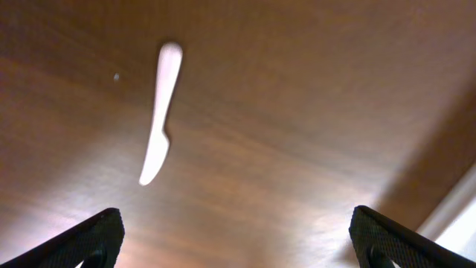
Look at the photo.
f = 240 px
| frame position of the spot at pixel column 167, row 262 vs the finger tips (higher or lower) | Lower |
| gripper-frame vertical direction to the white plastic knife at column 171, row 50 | Up |
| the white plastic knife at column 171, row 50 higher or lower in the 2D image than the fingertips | Higher |
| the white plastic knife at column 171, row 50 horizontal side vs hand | Left |
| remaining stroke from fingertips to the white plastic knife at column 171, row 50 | 0.179 m |
